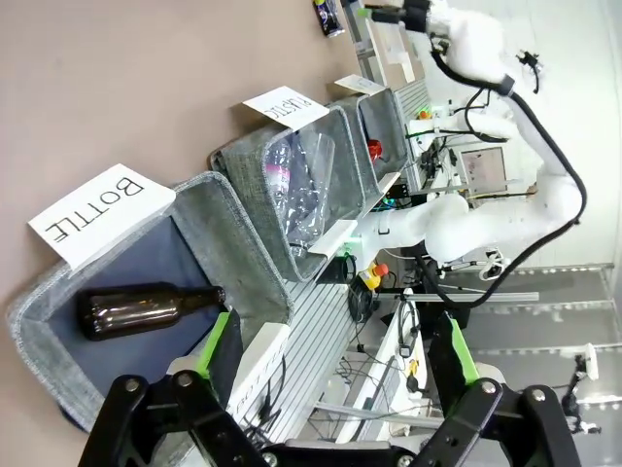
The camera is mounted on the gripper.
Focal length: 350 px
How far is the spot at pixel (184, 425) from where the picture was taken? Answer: 94 mm.
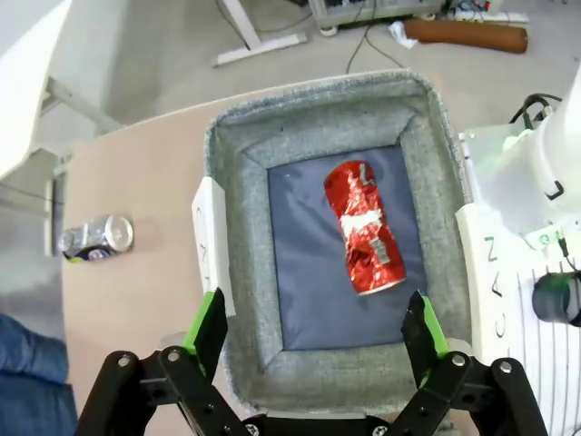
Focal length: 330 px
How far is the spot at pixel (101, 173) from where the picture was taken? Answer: 462 mm.
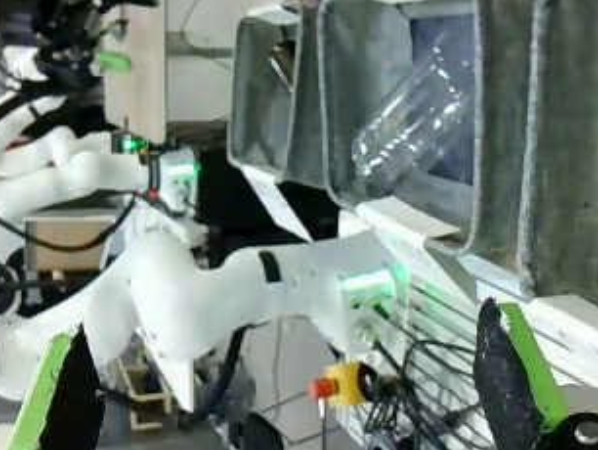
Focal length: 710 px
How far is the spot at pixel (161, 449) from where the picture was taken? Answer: 4890 mm.
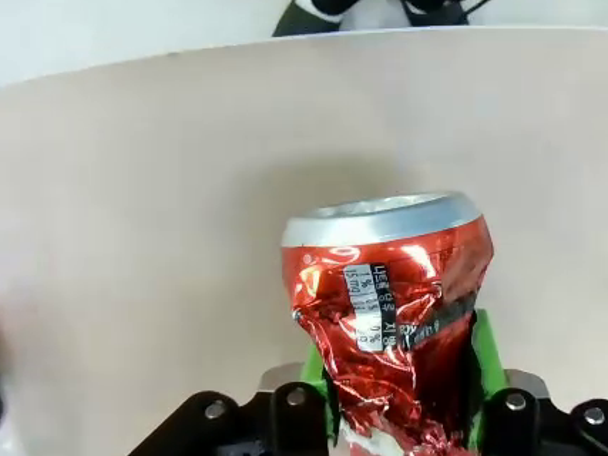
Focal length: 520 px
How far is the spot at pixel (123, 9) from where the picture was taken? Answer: 885 mm.
